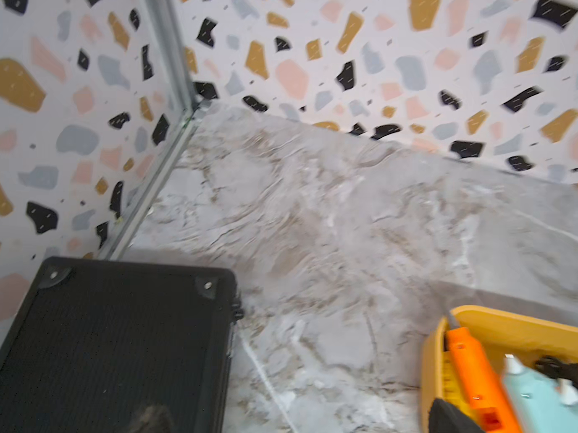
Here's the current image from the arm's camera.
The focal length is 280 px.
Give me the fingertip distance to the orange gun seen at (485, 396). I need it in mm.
about 247 mm
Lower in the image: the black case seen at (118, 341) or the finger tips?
the finger tips
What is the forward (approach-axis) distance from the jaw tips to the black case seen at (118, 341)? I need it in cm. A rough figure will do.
about 14 cm
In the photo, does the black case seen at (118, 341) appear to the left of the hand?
yes
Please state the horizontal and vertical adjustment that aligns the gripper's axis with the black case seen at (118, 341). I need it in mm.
left: 171 mm; down: 98 mm
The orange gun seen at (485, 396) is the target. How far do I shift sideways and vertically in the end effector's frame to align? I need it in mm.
right: 171 mm; down: 135 mm
